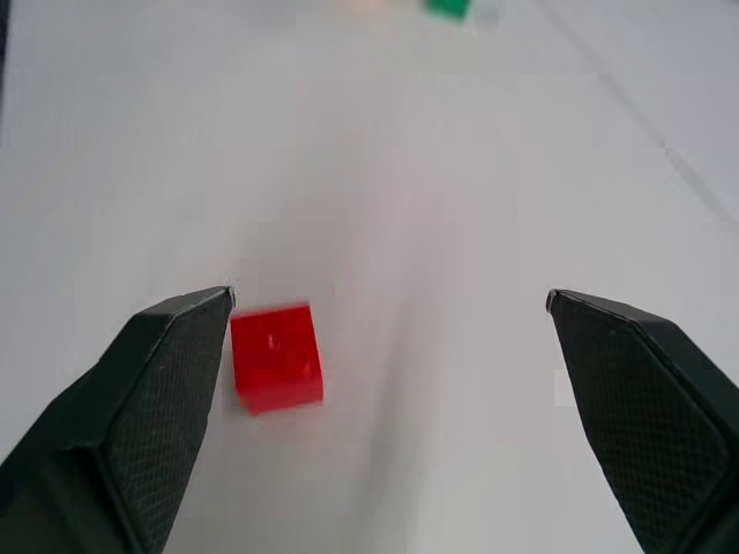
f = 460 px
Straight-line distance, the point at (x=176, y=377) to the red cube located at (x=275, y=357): 85 mm.
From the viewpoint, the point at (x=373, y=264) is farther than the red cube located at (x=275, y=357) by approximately 54 mm.
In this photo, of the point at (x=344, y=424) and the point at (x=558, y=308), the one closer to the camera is the point at (x=558, y=308).
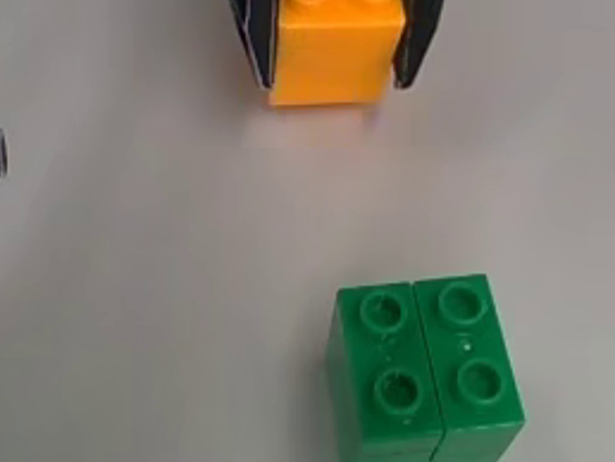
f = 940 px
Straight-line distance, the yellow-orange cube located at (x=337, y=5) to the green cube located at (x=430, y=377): 88 mm.
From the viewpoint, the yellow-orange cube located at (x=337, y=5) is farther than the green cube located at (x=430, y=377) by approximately 37 mm.
